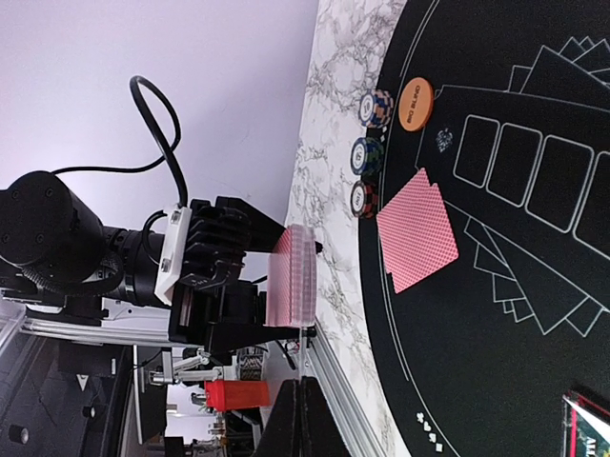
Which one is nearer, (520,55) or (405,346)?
(520,55)

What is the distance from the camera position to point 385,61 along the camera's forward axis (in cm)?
31.3

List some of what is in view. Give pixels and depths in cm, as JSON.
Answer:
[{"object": "orange button", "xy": [416, 101], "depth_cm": 25.7}]

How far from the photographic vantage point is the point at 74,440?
9.435 feet

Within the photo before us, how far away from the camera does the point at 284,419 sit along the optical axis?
70 millimetres

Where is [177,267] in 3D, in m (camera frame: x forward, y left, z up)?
(0.148, 0.056, -0.019)

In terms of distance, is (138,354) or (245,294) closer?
(245,294)

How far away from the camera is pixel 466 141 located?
0.673 ft

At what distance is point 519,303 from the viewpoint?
155 millimetres

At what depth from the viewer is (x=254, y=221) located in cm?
23.2

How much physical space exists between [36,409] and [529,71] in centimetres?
465.5

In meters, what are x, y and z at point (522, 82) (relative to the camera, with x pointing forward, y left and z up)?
(0.152, -0.136, 0.087)

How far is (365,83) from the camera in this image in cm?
36.5

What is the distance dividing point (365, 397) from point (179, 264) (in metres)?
0.275

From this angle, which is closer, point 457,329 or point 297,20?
point 457,329

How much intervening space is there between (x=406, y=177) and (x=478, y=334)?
0.151m

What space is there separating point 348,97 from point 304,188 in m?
0.208

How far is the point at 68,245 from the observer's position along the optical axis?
0.150m
